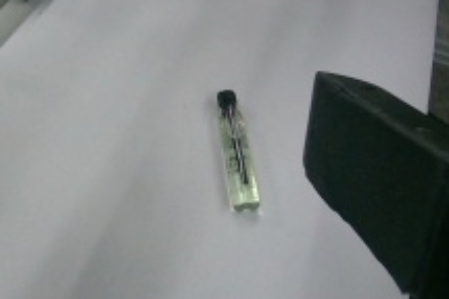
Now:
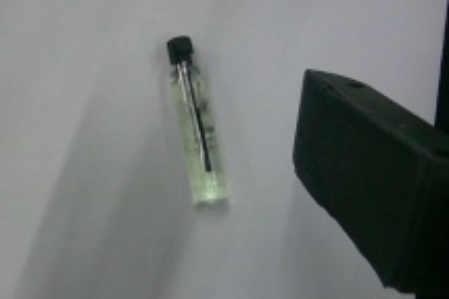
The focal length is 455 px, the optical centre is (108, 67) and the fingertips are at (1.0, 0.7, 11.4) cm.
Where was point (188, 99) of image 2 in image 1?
[232, 132]
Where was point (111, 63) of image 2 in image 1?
[173, 103]
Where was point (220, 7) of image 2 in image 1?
[258, 76]
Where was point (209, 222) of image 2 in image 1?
[243, 228]
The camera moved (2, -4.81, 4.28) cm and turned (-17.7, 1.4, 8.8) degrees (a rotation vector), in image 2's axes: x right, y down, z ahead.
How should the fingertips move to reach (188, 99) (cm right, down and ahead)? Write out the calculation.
In image 1: (232, 132)
Lens distortion: small
Corrected for the turn = (232, 132) rotated by (17.7, -1.4, -8.8) degrees = (219, -28)
Disparity in y = -28 − 99 = -127 px
Pixels from centre = -28 − 67 = -95 px
Depth = (focal length × move down − pixels from centre × move ahead) ÷ disparity = (455 × (-4.81) − (-95) × 4.28) ÷ (-127) = (-2188.55 − (-406.6)) ÷ (-127) = -1781.95 ÷ (-127) = 14.0 cm
Right of the camera = (x − centre x) × depth ÷ focal length = (188 − 108) × 14.0 ÷ 455 = 2.5 cm
Down from the camera = (y − centre y) × depth ÷ focal length = (99 − 67) × 14.0 ÷ 455 = 1.0 cm
Offset = (right, down, depth) − fingertips = (2.5, 1.0, 14.0) − (1.0, 0.7, 11.4) = (1.5, 0.3, 2.6) cm
Between the fingers? no
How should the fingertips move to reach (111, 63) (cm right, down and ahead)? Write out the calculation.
In image 1: (173, 103)
Lens distortion: small
Corrected for the turn = (173, 103) rotated by (17.7, -1.4, -8.8) degrees = (157, -49)
Disparity in y = -49 − 63 = -112 px
Pixels from centre = -49 − 67 = -116 px
Depth = (focal length × move down − pixels from centre × move ahead) ÷ disparity = (455 × (-4.81) − (-116) × 4.28) ÷ (-112) = (-2188.55 − (-496.48)) ÷ (-112) = -1692.07 ÷ (-112) = 15.1 cm
Right of the camera = (x − centre x) × depth ÷ focal length = (111 − 108) × 15.1 ÷ 455 = 0.1 cm
Down from the camera = (y − centre y) × depth ÷ focal length = (63 − 67) × 15.1 ÷ 455 = -0.1 cm
Offset = (right, down, depth) − fingertips = (0.1, -0.1, 15.1) − (1.0, 0.7, 11.4) = (-0.9, -0.8, 3.7) cm
Between the fingers? no
